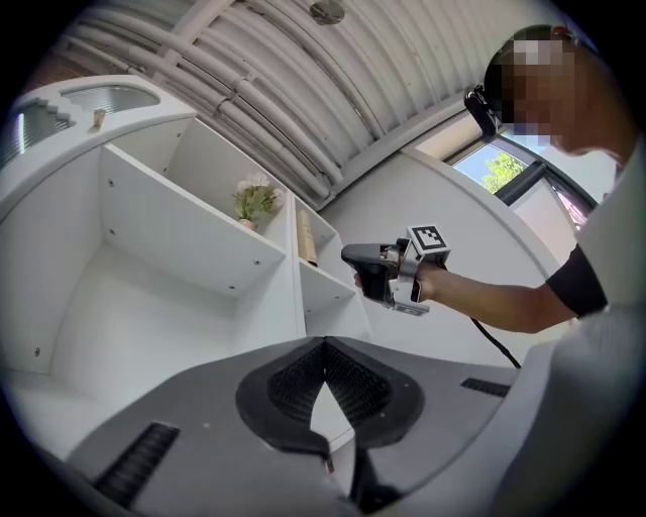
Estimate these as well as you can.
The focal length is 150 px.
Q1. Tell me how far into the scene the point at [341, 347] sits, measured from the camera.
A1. Roughly 88 mm

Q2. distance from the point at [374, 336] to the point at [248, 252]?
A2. Roughly 725 mm

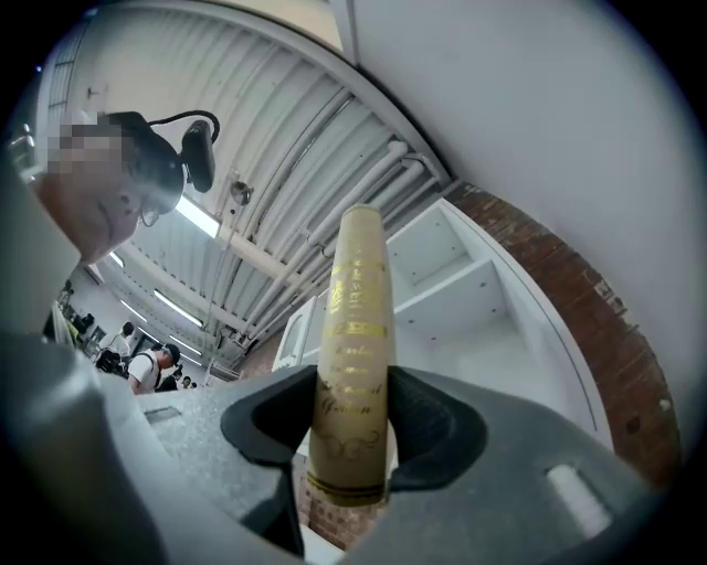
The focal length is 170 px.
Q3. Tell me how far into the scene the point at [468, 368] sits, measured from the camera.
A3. Roughly 365 mm

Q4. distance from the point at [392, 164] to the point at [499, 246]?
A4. Roughly 925 mm

